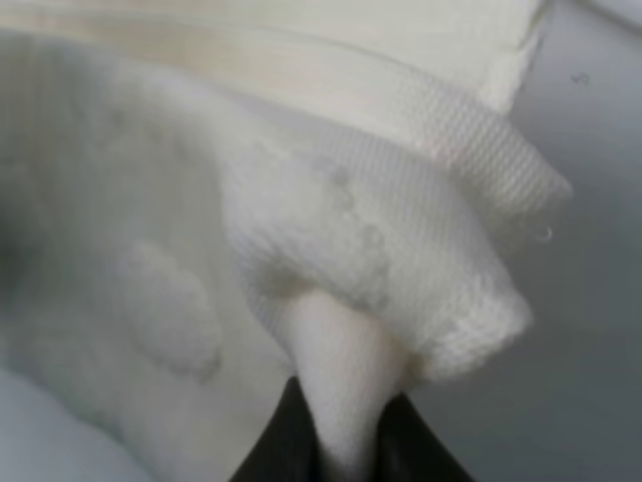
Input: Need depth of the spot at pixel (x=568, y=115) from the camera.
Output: ~183 millimeters.
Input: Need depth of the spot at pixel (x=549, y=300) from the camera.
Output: ~191 millimeters.
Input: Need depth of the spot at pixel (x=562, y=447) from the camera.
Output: ~196 millimeters.
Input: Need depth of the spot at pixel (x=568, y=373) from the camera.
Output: ~193 millimeters.
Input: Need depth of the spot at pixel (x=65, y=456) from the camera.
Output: ~223 millimeters.
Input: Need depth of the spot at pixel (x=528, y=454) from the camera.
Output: ~198 millimeters.
